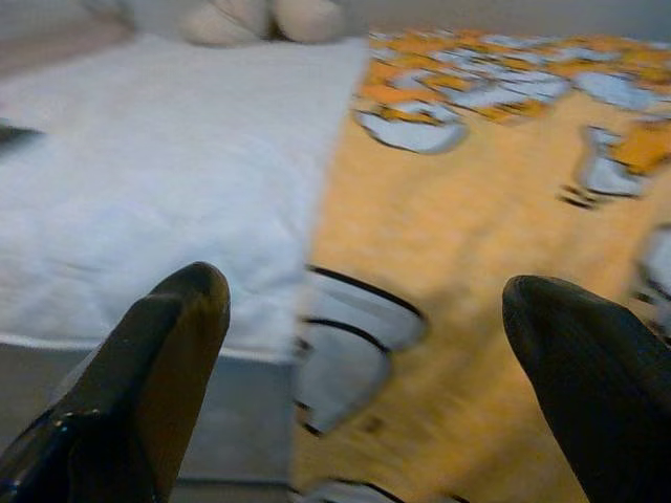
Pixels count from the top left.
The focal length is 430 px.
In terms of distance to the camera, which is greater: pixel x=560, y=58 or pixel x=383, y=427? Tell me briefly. Pixel x=560, y=58, I'd say.
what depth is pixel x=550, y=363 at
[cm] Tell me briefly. Roughly 8.2 cm from the viewpoint.
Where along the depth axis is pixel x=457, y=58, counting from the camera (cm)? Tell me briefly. 100.8 cm or so.
